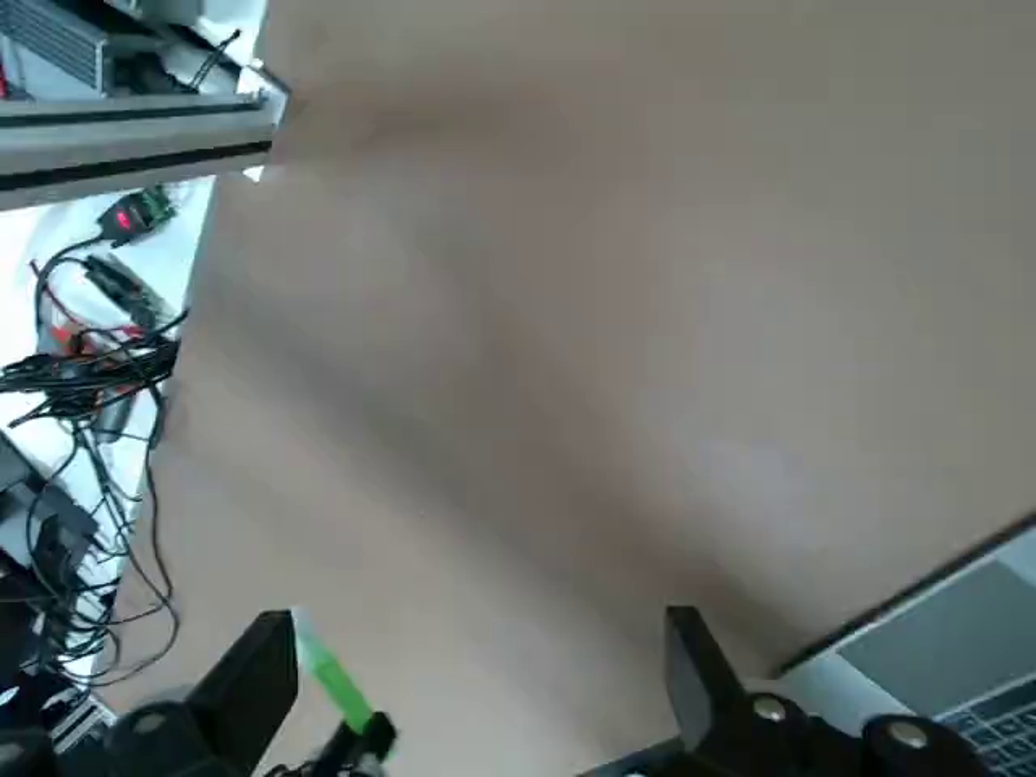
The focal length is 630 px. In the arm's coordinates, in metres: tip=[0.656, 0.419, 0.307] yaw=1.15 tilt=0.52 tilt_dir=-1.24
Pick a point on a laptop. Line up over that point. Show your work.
Laptop: at (944, 651)
Going straight down, the gripper lands at: (686, 283)
Offset right in the picture ≈ 0.207 m
Offset up in the picture ≈ -0.247 m
Picture right, in the arm's axes = (cos(yaw), sin(yaw)) = (cos(1.15), sin(1.15)) = (0.408, 0.913)
Picture up, in the arm's axes = (-sin(yaw), cos(yaw)) = (-0.913, 0.408)
Move = offset right · picture right + offset up · picture up = 0.207 · (0.408, 0.913) + (-0.247) · (-0.913, 0.408) = (0.310, 0.088) m
Target = tip + move = (0.656, 0.419) + (0.310, 0.088) = (0.966, 0.507) m
Length of the move = √(0.310² + 0.088²) = 0.322 m
Lined up already (within 0.02 m)? 0.322 ≥ 0.02, so no
